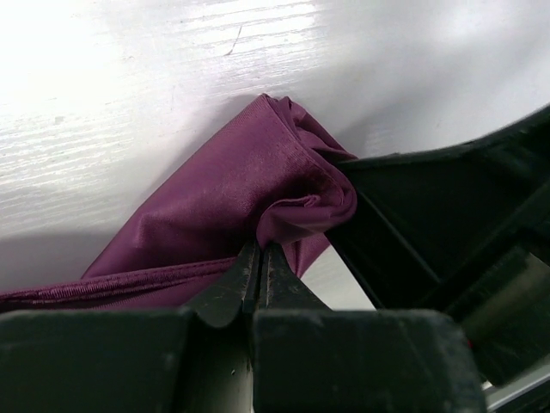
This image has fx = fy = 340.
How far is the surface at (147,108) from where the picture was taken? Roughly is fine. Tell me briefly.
5 in, roughly.
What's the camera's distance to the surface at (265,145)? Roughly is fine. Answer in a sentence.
Its depth is about 5 in.
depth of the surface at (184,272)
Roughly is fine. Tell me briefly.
Approximately 6 in.
